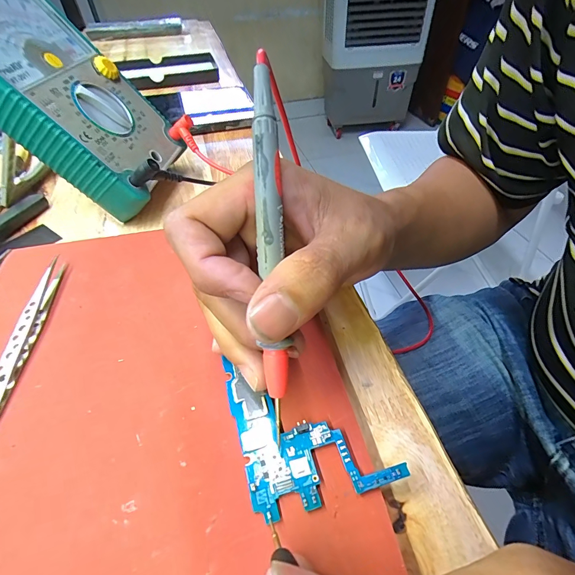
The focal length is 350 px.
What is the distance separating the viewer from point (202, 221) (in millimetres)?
130

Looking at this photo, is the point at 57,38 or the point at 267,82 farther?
the point at 57,38

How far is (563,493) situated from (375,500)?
9.72 inches

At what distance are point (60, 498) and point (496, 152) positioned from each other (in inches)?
14.06

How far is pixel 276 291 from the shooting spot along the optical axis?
12.1cm

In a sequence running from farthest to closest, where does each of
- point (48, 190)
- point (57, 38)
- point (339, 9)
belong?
point (339, 9) > point (48, 190) > point (57, 38)

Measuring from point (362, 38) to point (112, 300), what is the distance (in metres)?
1.996

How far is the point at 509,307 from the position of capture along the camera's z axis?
1.221 feet

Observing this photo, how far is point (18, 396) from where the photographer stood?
165 millimetres

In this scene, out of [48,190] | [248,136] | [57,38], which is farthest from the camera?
[248,136]

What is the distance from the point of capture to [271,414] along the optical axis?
0.152m

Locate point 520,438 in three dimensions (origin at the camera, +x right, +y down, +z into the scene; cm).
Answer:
(21.5, 13.9, 31.9)

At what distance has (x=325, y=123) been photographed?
2255 mm

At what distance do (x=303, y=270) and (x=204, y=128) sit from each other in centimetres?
33.3

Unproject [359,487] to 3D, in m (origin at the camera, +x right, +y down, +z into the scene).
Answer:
(0.028, 0.077, 0.133)

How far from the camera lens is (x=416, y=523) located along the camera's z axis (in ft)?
0.434

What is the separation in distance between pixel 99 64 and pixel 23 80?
0.065 m

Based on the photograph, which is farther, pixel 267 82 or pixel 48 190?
pixel 48 190

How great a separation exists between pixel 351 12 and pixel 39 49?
181.0cm

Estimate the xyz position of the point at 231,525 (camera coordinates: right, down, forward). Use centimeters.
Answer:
(-2.1, 8.7, 12.7)

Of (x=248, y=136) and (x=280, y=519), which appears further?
(x=248, y=136)

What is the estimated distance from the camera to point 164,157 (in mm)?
286

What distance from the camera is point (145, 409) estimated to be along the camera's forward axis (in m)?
0.159
